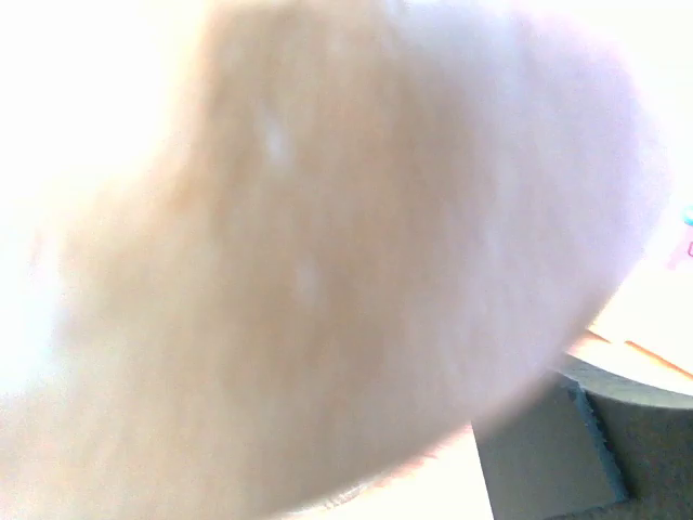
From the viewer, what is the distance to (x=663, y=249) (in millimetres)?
255

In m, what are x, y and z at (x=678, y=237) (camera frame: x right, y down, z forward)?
(0.207, -0.012, 0.258)

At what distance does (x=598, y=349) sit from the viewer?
23.6 cm

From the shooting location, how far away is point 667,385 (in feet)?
0.748

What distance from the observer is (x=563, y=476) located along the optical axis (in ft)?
0.248

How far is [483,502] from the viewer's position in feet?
0.676

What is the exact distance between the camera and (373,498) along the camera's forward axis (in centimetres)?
20.6

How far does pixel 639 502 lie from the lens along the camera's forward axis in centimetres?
6.1

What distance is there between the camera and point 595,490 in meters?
0.068

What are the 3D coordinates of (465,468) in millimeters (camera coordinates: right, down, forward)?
(62, 108, 213)

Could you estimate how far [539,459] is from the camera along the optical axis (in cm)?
8.5

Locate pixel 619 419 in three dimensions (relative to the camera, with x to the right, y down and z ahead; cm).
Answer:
(4.0, 2.4, 6.1)

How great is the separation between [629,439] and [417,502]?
0.576ft
